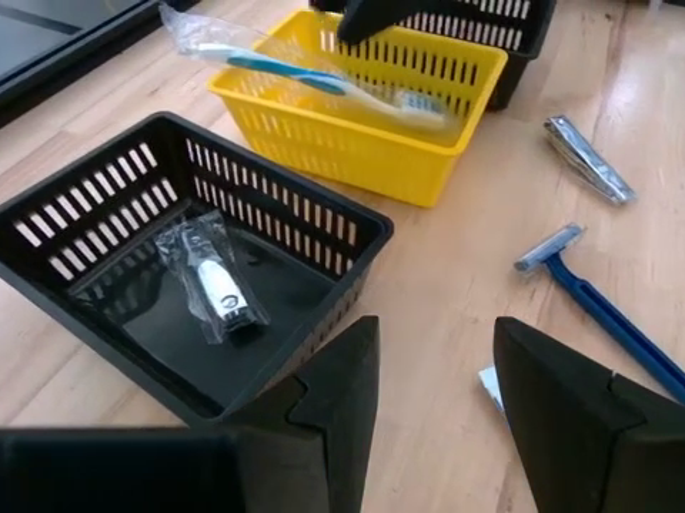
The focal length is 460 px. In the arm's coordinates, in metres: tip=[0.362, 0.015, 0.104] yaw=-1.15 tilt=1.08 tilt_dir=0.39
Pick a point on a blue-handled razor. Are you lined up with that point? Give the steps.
Blue-handled razor: at (615, 321)
Going straight down, the gripper lands at: (409, 477)
Gap right in the image: about 0.103 m
Gap up in the image: about 0.070 m
Image right, in the arm's axes = (cos(yaw), sin(yaw)) = (cos(-1.15), sin(-1.15)) = (0.408, -0.913)
Image up, in the arm's axes = (-sin(yaw), cos(yaw)) = (0.913, 0.408)
Move = gap right * image right + gap up * image up = 0.103 * (0.408, -0.913) + 0.070 * (0.913, 0.408) = (0.106, -0.065) m
New position = tip + move = (0.362, 0.015) + (0.106, -0.065) = (0.468, -0.050) m
Length of the move = sqrt(0.106^2 + (-0.065)^2) = 0.124 m
Lined up (within 0.02 m)? 0.124 >= 0.02, so no
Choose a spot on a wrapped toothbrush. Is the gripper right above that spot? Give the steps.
Wrapped toothbrush: at (323, 79)
Going straight down, the gripper lands at: (409, 477)
Gap right in the image: about -0.052 m
Gap up in the image: about 0.209 m
Image right, in the arm's axes = (cos(yaw), sin(yaw)) = (cos(-1.15), sin(-1.15)) = (0.408, -0.913)
Image up, in the arm's axes = (-sin(yaw), cos(yaw)) = (0.913, 0.408)
Move = gap right * image right + gap up * image up = -0.052 * (0.408, -0.913) + 0.209 * (0.913, 0.408) = (0.170, 0.133) m
New position = tip + move = (0.362, 0.015) + (0.170, 0.133) = (0.532, 0.148) m
Length of the move = sqrt(0.170^2 + 0.133^2) = 0.216 m
Lined up (within 0.02 m)? 0.216 >= 0.02, so no
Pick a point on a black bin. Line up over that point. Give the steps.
Black bin: at (107, 227)
Going straight down, the gripper lands at: (409, 477)
Gap right in the image: about -0.157 m
Gap up in the image: about 0.114 m
Image right, in the arm's axes = (cos(yaw), sin(yaw)) = (cos(-1.15), sin(-1.15)) = (0.408, -0.913)
Image up, in the arm's axes = (-sin(yaw), cos(yaw)) = (0.913, 0.408)
Move = gap right * image right + gap up * image up = -0.157 * (0.408, -0.913) + 0.114 * (0.913, 0.408) = (0.040, 0.190) m
New position = tip + move = (0.362, 0.015) + (0.040, 0.190) = (0.402, 0.205) m
Length of the move = sqrt(0.040^2 + 0.190^2) = 0.194 m
Lined up to begin with (within 0.02 m)? 0.194 >= 0.02, so no
